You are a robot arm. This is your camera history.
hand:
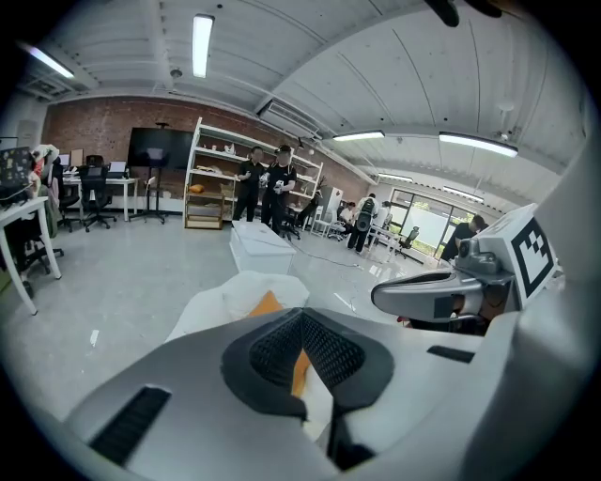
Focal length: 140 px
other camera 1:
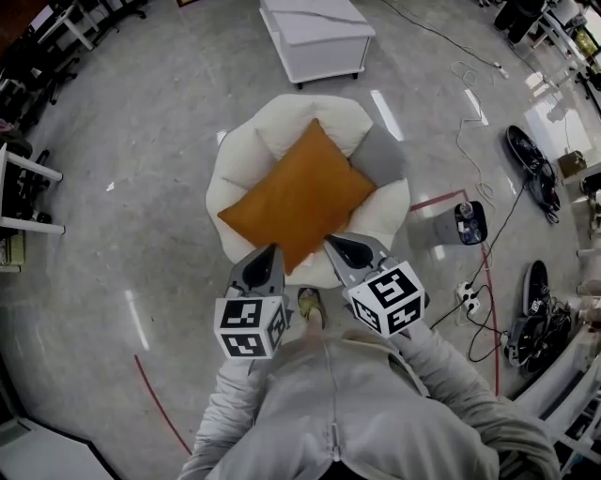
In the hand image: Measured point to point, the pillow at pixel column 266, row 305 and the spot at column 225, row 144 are 355 cm apart.
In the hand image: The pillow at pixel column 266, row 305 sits 61 cm from the camera.
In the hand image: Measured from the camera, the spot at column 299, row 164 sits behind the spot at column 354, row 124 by 124 cm.
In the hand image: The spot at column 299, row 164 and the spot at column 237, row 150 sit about 173 cm from each other.
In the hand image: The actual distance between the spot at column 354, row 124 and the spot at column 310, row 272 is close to 329 cm.
